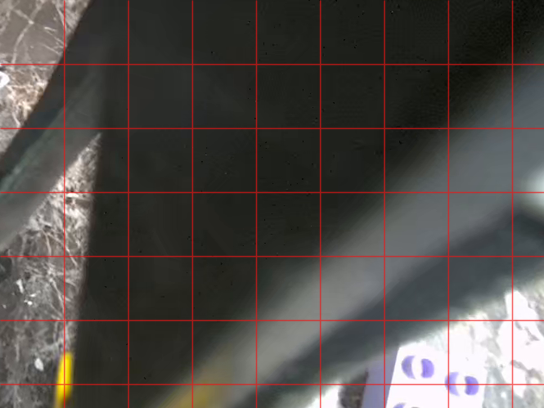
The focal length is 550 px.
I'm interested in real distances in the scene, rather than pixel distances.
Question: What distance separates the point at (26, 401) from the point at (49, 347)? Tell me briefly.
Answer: My estimate is 2.0 cm.

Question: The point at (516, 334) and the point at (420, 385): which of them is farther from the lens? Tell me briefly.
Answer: It would be the point at (516, 334).

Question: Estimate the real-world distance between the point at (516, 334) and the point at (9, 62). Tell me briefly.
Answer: ~23.2 cm

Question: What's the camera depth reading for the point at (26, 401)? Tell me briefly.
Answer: Roughly 18.9 cm.

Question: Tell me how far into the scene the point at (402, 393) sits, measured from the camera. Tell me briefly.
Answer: I'd estimate 21.4 cm.

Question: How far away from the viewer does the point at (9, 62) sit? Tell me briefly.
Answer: 21.6 cm.

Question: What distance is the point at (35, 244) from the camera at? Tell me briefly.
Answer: 20.3 cm.

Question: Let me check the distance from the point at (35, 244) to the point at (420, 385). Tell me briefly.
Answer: 14.9 cm or so.

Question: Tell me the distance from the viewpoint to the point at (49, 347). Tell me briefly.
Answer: About 19.6 cm from the camera.

